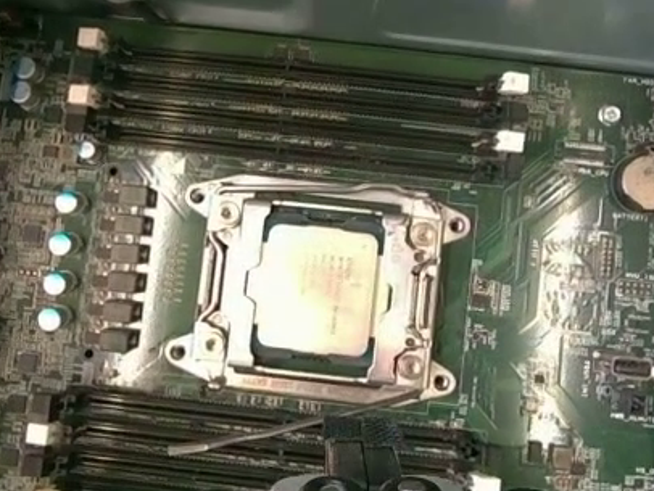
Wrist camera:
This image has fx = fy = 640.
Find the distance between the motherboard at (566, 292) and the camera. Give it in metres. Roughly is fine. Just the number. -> 0.23
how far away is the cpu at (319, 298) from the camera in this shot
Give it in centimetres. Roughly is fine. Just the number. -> 22
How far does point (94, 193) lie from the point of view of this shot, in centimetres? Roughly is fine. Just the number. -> 23
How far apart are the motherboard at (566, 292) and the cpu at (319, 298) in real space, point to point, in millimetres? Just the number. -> 90
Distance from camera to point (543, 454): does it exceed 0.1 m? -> Yes
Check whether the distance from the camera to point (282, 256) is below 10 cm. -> No
